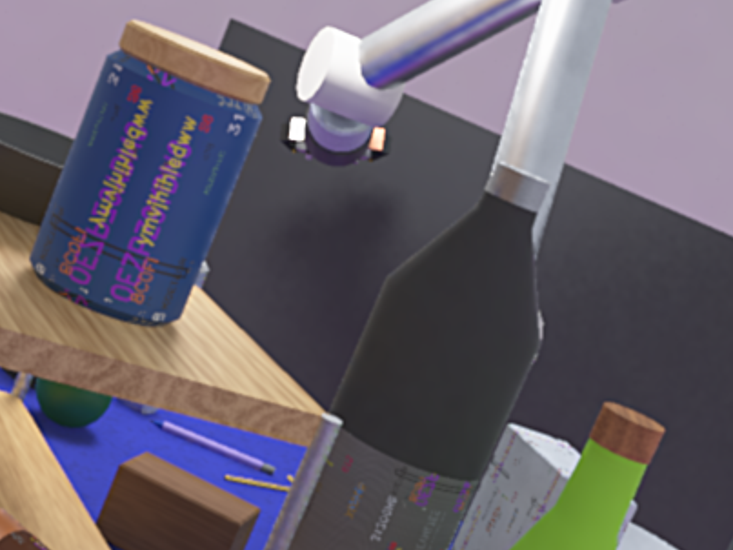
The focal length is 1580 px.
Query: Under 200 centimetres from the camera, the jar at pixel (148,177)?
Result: yes
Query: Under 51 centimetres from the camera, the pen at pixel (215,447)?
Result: no
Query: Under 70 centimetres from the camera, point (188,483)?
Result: no
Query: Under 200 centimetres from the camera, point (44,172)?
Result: yes
